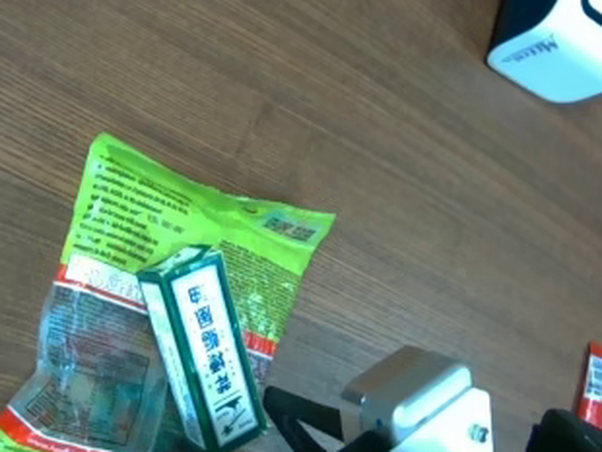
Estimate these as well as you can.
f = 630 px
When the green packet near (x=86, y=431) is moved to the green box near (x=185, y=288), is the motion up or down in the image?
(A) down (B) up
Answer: (B)
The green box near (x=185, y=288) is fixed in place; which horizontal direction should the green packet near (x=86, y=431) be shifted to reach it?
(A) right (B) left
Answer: (A)
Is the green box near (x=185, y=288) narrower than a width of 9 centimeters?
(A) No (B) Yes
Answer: (B)
